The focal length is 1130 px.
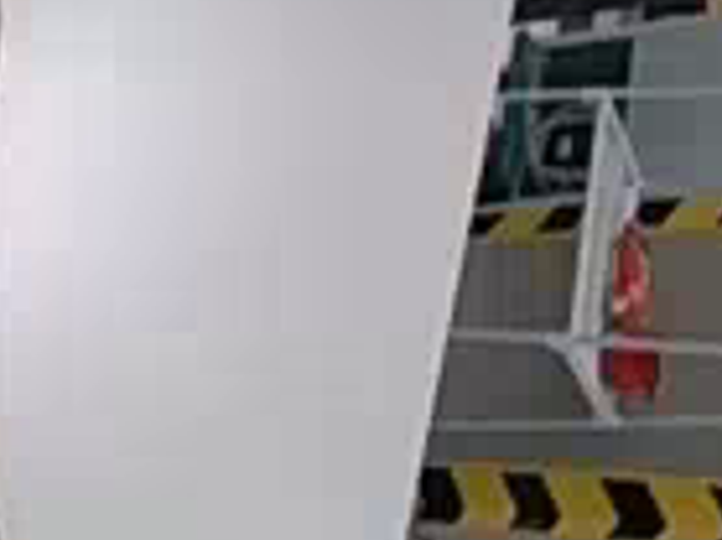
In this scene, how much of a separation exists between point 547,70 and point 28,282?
2546mm

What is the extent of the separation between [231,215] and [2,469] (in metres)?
0.140

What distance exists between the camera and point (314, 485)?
449 millimetres

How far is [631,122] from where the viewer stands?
2.429 metres

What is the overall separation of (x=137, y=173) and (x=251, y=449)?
0.373ft

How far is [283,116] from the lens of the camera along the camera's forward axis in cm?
44.1

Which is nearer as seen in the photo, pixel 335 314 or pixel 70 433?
pixel 70 433

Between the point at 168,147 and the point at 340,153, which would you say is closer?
the point at 168,147

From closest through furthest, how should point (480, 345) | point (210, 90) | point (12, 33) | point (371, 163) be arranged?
1. point (12, 33)
2. point (210, 90)
3. point (371, 163)
4. point (480, 345)

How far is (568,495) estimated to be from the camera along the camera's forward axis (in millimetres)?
2177

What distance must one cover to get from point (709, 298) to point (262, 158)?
2000 mm

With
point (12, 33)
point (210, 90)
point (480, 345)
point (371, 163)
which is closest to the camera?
point (12, 33)

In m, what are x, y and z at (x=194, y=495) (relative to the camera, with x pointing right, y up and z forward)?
(-0.057, -0.076, 0.382)

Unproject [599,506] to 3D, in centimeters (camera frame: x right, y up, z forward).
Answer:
(42.8, -42.9, 215.1)

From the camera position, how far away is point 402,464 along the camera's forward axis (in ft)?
1.685

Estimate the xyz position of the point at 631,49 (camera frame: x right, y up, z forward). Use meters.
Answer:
(0.632, 0.527, 2.735)

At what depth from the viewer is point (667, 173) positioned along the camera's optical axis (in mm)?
2430

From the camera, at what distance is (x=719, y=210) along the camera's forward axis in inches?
93.62

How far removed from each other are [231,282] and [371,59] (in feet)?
0.490

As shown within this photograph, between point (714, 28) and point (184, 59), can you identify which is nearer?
point (184, 59)

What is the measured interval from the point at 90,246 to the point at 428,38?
10.78 inches

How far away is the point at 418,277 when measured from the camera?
1.771 feet

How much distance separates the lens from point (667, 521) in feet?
6.881
